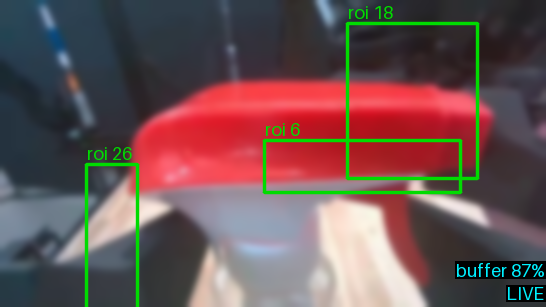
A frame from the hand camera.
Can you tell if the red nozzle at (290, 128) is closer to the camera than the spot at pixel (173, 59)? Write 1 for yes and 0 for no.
1
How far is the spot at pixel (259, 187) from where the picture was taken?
Approximately 7 cm
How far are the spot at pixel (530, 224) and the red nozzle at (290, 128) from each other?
Approximately 13 cm
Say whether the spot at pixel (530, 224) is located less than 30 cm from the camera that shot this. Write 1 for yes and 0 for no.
1
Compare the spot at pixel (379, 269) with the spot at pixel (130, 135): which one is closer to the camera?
The spot at pixel (379, 269)
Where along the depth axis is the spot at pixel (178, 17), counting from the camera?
Approximately 125 cm
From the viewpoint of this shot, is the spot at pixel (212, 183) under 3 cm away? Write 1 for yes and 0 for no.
0
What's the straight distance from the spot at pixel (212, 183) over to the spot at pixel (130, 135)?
Approximately 81 cm
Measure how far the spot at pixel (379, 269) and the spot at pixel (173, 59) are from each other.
Approximately 134 cm
